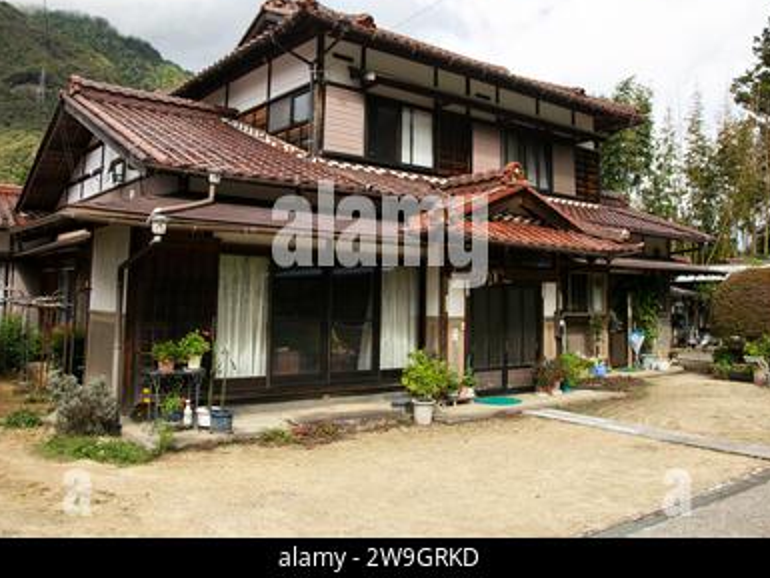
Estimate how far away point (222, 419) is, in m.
7.535
